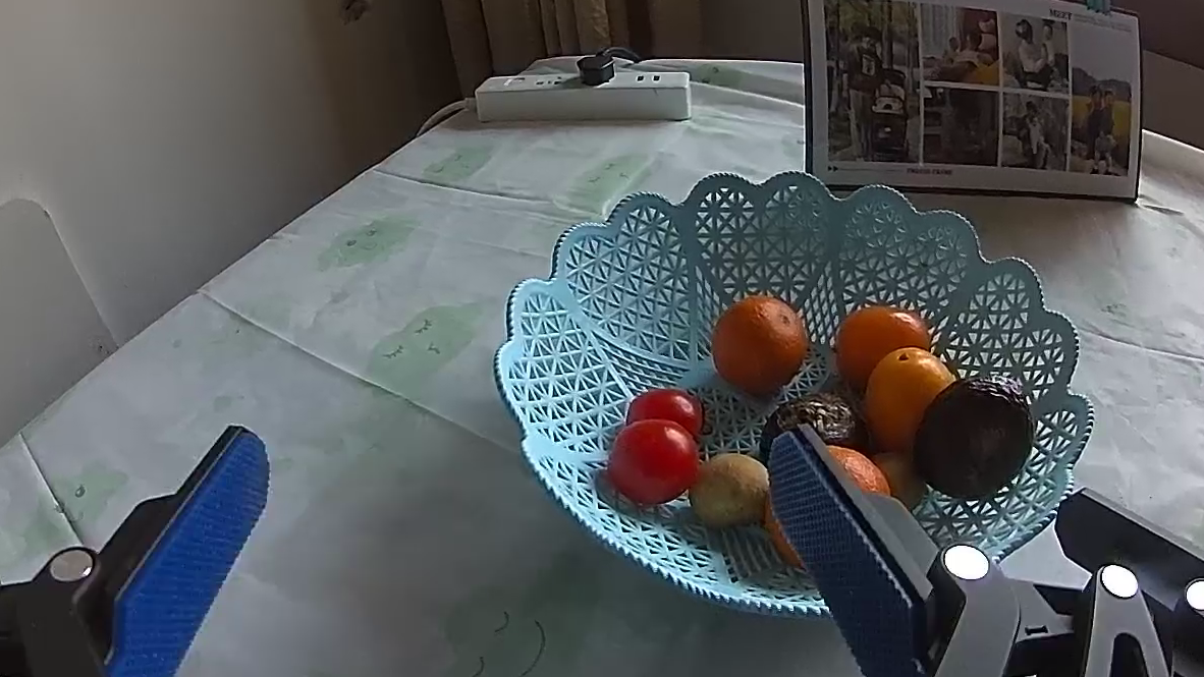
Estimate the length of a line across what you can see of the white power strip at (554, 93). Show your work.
Real size ≈ 18.7 cm
Endpoints: (475, 94), (690, 92)
Size in pixels = √((690 − 475)² + (94 − 92)²) = 215 px
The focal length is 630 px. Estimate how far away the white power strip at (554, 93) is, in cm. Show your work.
Distance from the camera = focal length × real size ÷ size in pixels = 630 × 18.7 ÷ 215 = 54.8 cm
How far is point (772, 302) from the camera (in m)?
0.233
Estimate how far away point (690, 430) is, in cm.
21.0
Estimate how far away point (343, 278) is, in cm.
36.7
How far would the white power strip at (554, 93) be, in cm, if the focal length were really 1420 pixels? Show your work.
Distance from the camera = focal length × real size ÷ size in pixels = 1420 × 18.7 ÷ 215 = 123.5 cm
